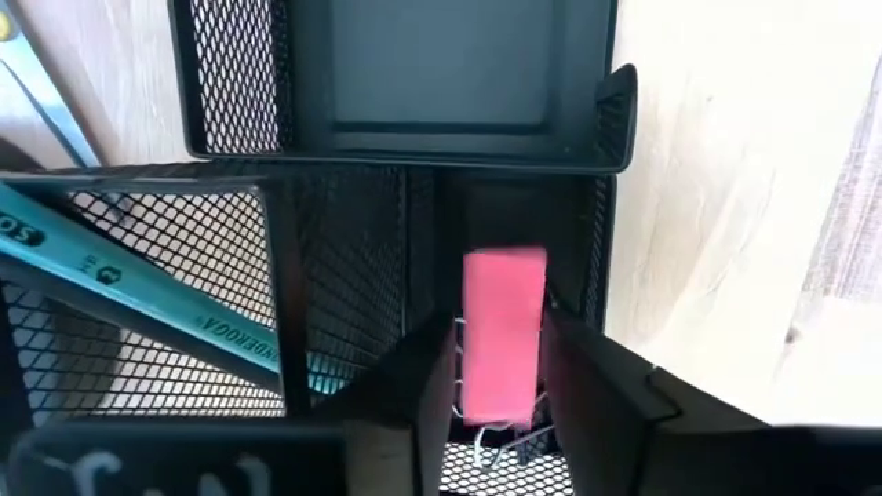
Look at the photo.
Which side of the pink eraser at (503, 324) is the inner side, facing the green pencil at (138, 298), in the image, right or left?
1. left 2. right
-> 1
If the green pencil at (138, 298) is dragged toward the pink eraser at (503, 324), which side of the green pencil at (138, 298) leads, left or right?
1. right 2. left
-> 1
